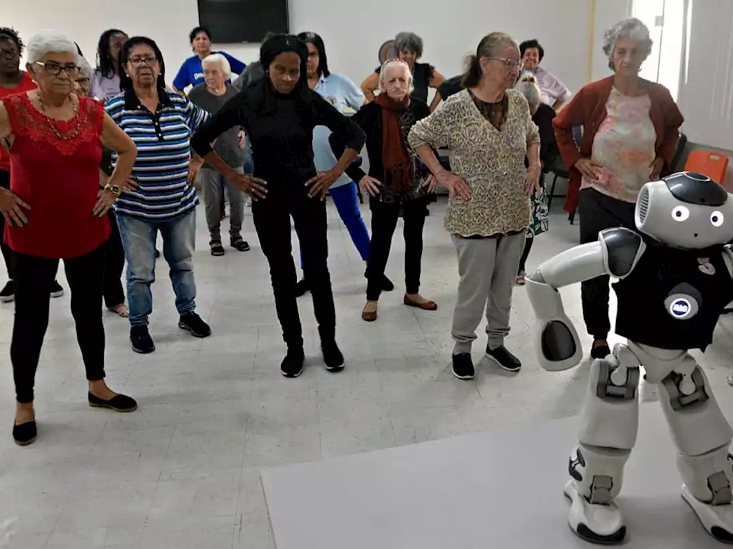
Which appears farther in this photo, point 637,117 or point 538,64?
point 538,64

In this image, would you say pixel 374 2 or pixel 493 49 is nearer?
pixel 493 49

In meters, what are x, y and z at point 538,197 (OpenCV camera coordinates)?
(0.94, -0.42, 3.78)

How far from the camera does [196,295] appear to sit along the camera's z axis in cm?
383

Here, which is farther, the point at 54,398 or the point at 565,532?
the point at 54,398

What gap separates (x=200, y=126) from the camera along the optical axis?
8.90 ft

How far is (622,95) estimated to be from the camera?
2.60 m

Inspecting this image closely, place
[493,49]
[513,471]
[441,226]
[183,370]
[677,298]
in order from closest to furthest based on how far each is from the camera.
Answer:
1. [677,298]
2. [513,471]
3. [493,49]
4. [183,370]
5. [441,226]

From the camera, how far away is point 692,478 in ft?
5.70

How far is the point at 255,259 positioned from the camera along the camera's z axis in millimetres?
4748

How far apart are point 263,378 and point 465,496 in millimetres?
1224

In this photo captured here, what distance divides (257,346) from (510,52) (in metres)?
1.72

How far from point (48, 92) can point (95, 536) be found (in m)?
1.33

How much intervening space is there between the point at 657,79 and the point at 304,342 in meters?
3.69

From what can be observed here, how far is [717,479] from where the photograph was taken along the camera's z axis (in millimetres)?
1698

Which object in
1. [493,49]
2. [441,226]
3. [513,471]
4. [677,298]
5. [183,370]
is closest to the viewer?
[677,298]

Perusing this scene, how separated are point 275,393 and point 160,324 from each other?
1080mm

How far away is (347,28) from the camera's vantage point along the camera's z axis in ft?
22.9

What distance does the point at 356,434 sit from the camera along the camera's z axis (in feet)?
7.98

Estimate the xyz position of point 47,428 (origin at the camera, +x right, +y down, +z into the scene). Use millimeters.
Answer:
(-1157, 560, 2550)

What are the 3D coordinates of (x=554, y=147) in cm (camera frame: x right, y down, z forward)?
(134, -90, 493)

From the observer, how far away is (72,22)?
6.98 metres

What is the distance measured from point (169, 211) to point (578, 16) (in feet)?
17.7
